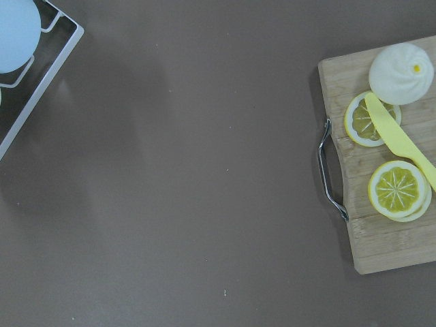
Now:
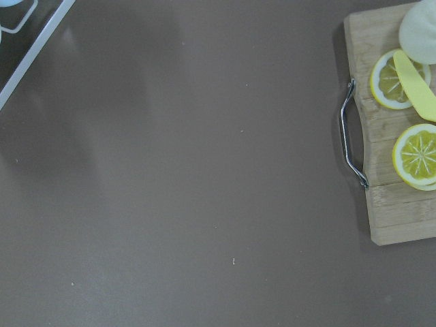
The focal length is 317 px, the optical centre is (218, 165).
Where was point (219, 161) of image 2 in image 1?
[207, 198]
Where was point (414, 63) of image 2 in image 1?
[384, 103]
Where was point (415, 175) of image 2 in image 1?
[390, 208]
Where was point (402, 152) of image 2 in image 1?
[377, 188]
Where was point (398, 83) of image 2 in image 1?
[371, 122]
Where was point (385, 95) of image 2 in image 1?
[359, 134]
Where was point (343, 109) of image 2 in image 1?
[321, 147]
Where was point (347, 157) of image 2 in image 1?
[327, 192]
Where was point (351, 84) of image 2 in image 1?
[327, 124]
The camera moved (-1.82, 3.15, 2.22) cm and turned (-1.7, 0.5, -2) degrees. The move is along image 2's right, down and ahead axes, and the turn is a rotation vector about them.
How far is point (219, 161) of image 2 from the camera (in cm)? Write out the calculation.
Match in image 1: (207, 198)
Lens distortion: small
Corrected for the turn = (207, 198) rotated by (1.7, -0.5, 2) degrees = (203, 188)
Shift in y = 188 − 161 = 27 px
Pixels from centre = 188 − 165 = 23 px
Depth = (focal length × move down − pixels from centre × move ahead) / shift = (317 × 3.15 − 23 × 2.22) / 27 = (998.55 − 51.06) / 27 = 947.49 / 27 = 35.1 cm
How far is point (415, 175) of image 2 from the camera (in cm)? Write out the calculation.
Match in image 1: (390, 208)
Lens distortion: small
Corrected for the turn = (390, 208) rotated by (1.7, -0.5, 2) degrees = (384, 204)
Shift in x = 384 − 415 = -31 px
Pixels from centre = 384 − 218 = 166 px
Depth = (focal length × move right − pixels from centre × move ahead) / shift = (317 × (-1.82) − 166 × 2.22) / (-31) = (-576.94 − 368.52) / (-31) = -945.46 / (-31) = 30.5 cm
